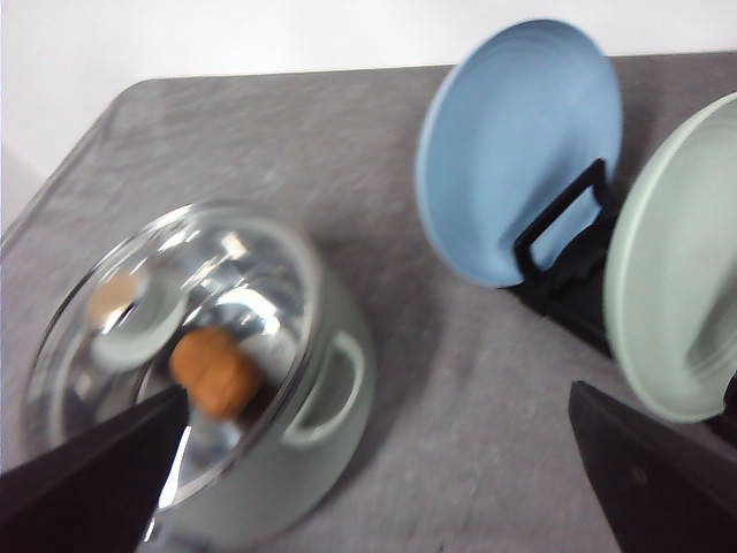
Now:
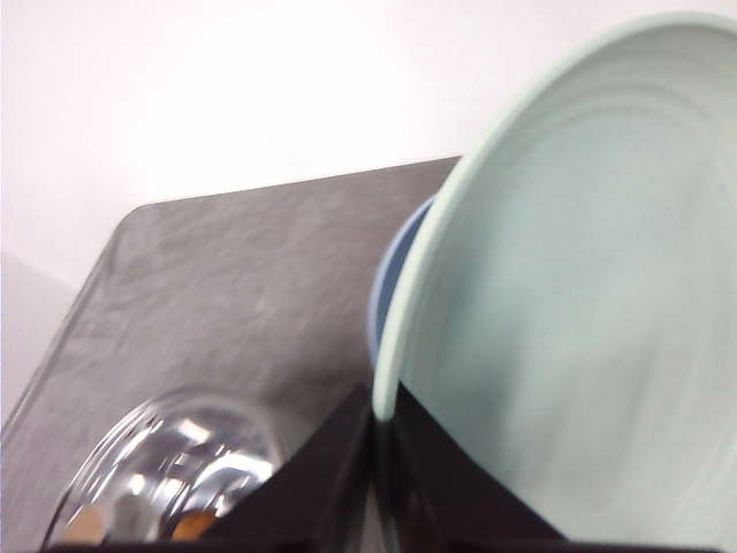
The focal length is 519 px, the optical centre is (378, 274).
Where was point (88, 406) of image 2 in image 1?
[72, 255]
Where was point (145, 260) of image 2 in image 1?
[145, 130]
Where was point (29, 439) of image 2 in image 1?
[2, 282]
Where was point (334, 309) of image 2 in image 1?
[346, 185]
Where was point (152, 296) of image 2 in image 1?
[151, 162]
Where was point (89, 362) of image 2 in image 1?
[76, 217]
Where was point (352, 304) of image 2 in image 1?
[366, 182]
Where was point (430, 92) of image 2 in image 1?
out of view
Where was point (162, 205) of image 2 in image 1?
[169, 82]
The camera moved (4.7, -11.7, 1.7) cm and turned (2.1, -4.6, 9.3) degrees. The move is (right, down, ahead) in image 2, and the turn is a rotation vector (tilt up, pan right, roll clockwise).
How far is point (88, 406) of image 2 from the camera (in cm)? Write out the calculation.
Match in image 1: (72, 255)
Lens distortion: small
Corrected for the turn = (72, 255) rotated by (-2.1, 4.6, -9.3) degrees = (128, 319)
Shift in y = 319 − 406 = -87 px
Pixels from centre = 319 − 274 = 45 px
Depth = (focal length × move down − pixels from centre × move ahead) ÷ shift = (519 × (-11.7) − 45 × 1.7) ÷ (-87) = (-6072.3 − 76.5) ÷ (-87) = -6148.8 ÷ (-87) = 70.7 cm
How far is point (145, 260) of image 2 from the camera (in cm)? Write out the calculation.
Match in image 1: (145, 130)
Lens distortion: small
Corrected for the turn = (145, 130) rotated by (-2.1, 4.6, -9.3) degrees = (177, 189)
Shift in y = 189 − 260 = -71 px
Pixels from centre = 189 − 274 = -85 px
Depth = (focal length × move down − pixels from centre × move ahead) ÷ shift = (519 × (-11.7) − (-85) × 1.7) ÷ (-71) = (-6072.3 − (-144.5)) ÷ (-71) = -5927.8 ÷ (-71) = 83.5 cm
